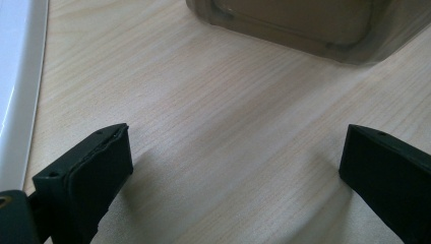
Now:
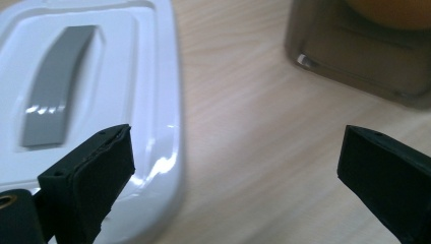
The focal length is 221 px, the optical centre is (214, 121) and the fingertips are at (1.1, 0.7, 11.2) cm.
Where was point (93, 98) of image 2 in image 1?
out of view
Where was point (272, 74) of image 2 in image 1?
[171, 35]
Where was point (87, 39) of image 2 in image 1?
out of view
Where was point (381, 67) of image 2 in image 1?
[313, 13]
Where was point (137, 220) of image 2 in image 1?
out of view
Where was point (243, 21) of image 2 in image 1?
out of view
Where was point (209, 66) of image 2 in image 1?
[86, 32]
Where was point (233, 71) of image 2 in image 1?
[117, 36]
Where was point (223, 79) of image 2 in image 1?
[102, 48]
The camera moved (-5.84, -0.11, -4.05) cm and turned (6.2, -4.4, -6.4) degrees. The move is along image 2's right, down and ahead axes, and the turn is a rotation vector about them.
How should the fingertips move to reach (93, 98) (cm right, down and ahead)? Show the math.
In image 1: out of view, so can't triangulate
Estimated depth ≈ 16.8 cm
Right of the camera = (x − centre x) × depth / focal length = (93 − 214) × 16.8 / 221 = -9.2 cm
Down from the camera = (y − centre y) × depth / focal length = (98 − 121) × 16.8 / 221 = -1.7 cm
Offset = (right, down, depth) − fingertips = (-9.2, -1.7, 16.8) − (1.1, 0.7, 11.2) = (-10.3, -2.4, 5.6) cm
Would closing now pinch that exact spot? no
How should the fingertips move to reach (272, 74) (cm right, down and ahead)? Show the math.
In image 1: (171, 35)
Lens distortion: small
With the camera's turn undone = (171, 35) rotated by (-6.2, 4.4, 6.4) degrees = (198, 59)
Parallax in x = 198 − 272 = -74 px
Pixels from centre = 198 − 214 = -16 px
Depth = (focal length × move right − pixels from centre × move ahead) / parallax = (221 × (-5.84) − (-16) × (-4.05)) / (-74) = (-1290.64 − 64.8) / (-74) = -1355.44 / (-74) = 18.3 cm
Right of the camera = (x − centre x) × depth / focal length = (272 − 214) × 18.3 / 221 = 4.8 cm
Down from the camera = (y − centre y) × depth / focal length = (74 − 121) × 18.3 / 221 = -3.9 cm
Offset = (right, down, depth) − fingertips = (4.8, -3.9, 18.3) − (1.1, 0.7, 11.2) = (3.7, -4.6, 7.1) cm
Would closing now pinch that exact spot? no
